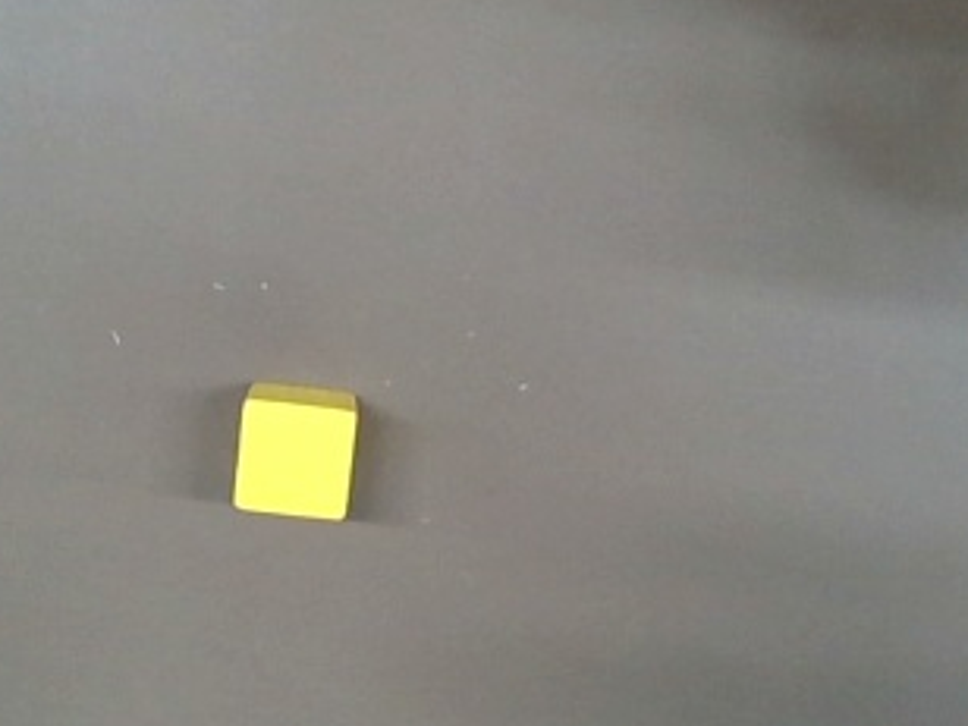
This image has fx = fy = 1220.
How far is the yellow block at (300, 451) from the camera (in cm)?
50.8
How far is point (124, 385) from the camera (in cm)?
57.6
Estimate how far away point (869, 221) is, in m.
0.56
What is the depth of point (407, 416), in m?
0.58
